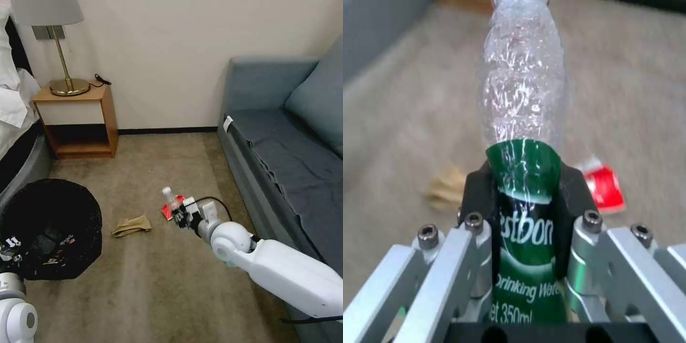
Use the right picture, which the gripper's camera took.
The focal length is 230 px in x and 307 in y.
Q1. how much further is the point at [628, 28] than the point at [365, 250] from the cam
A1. By about 440 mm.

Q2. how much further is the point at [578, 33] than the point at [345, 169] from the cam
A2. By about 326 mm.

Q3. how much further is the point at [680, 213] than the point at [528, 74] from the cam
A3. By about 418 mm.

